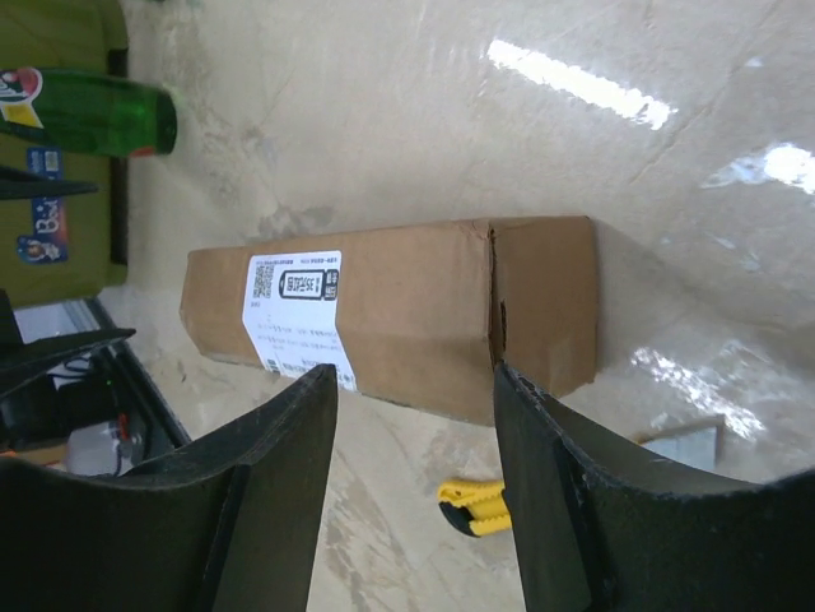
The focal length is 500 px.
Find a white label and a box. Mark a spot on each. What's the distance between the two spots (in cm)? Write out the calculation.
White label: pixel (296, 306), depth ≈ 22.6 cm
Box: pixel (408, 313), depth ≈ 17.8 cm
Offset across the image ≈ 5.1 cm
Depth offset = 22.6 − 17.8 = 4.8 cm
Total distance = √(offset across the image² + depth offset²) = √(5.1² + 4.8²) = 7.0 cm
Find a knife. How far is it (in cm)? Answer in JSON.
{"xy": [478, 506], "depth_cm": 27.5}
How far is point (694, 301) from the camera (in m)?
0.191
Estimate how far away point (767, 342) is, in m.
0.177
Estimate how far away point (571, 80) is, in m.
0.209
